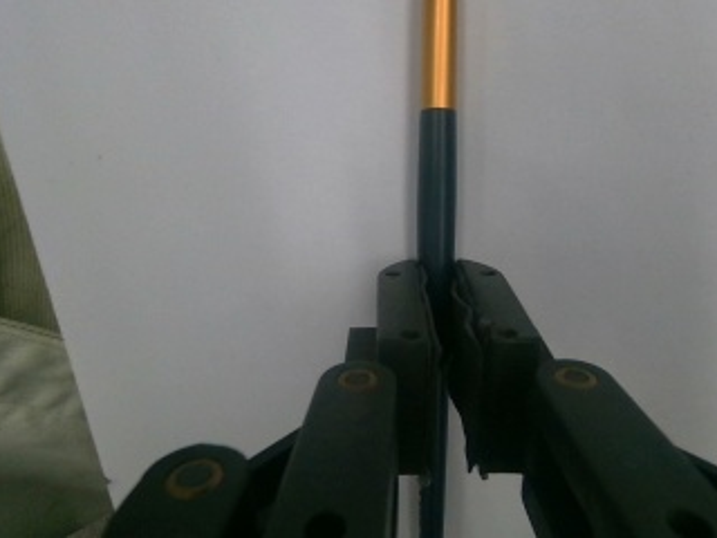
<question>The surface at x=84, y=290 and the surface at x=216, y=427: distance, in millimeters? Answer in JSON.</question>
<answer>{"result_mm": 43}</answer>
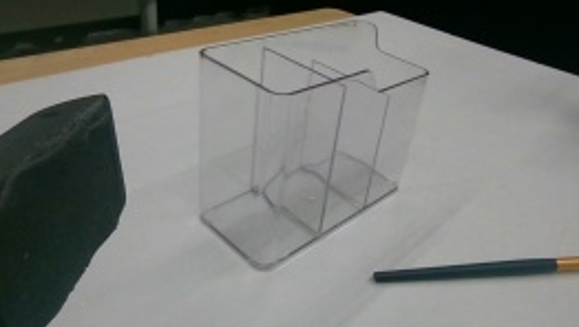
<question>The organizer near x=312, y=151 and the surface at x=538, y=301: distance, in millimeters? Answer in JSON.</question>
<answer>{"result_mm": 147}</answer>
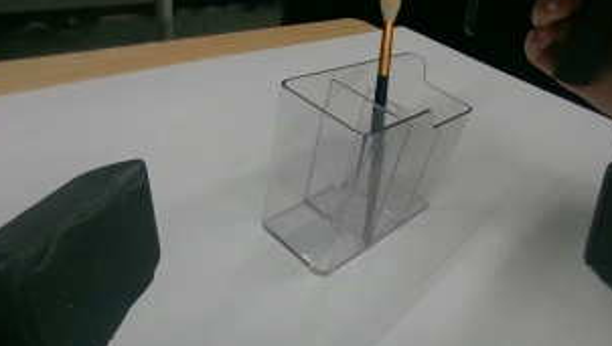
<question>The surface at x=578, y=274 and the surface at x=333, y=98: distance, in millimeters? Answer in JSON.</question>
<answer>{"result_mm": 221}</answer>
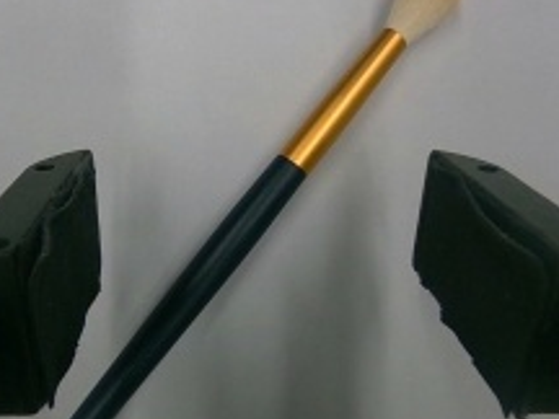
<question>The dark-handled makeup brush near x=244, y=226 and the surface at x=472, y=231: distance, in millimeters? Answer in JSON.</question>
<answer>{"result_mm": 45}</answer>
